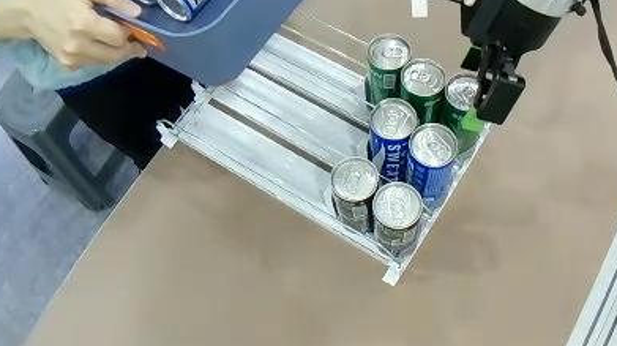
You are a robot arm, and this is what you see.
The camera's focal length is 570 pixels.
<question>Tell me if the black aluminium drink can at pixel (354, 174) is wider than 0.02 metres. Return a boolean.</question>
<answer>True</answer>
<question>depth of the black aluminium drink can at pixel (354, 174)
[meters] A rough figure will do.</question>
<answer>~0.60 metres.</answer>
